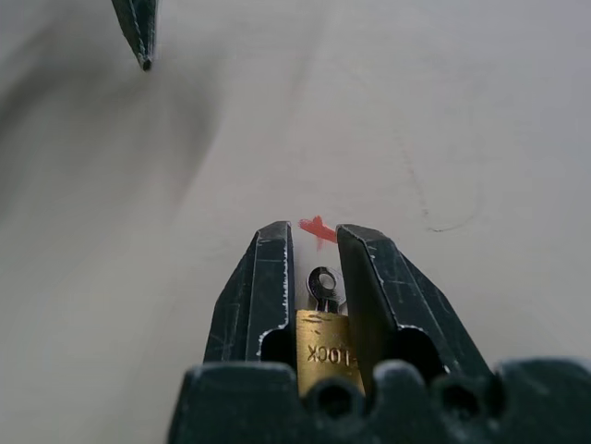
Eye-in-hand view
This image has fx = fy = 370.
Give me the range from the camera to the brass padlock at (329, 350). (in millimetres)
around 87 mm

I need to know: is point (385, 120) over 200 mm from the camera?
nope

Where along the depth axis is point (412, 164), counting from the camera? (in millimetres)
around 133 mm

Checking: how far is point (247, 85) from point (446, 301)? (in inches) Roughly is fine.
around 5 in

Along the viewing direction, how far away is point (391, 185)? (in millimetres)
around 129 mm

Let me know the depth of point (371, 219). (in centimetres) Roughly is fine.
around 12 cm

